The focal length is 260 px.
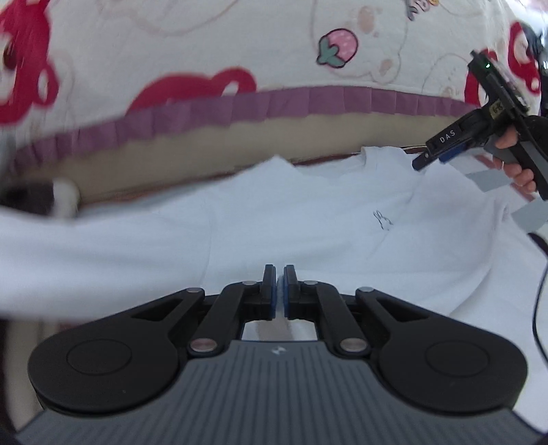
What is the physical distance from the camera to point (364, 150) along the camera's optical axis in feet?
1.573

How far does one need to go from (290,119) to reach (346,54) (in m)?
0.150

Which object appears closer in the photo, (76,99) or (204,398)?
(204,398)

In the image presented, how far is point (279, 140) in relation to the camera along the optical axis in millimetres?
417

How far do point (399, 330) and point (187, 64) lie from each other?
1.200 ft

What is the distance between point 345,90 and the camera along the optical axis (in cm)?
39.1

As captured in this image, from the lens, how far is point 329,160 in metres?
0.477

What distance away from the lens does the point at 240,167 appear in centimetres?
42.6

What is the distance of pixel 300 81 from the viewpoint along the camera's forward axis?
35.9 centimetres

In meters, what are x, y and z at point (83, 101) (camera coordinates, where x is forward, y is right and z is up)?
(0.255, -0.276, 0.166)

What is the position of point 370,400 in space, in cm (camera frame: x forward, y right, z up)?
(4.2, 1.9, -3.8)

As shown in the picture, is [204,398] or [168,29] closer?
[204,398]

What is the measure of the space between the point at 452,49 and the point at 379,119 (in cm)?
27.9

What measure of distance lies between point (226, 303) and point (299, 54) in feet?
1.215

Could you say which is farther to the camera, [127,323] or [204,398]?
[127,323]

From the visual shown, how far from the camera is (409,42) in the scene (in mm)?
354

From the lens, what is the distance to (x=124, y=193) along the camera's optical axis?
378mm
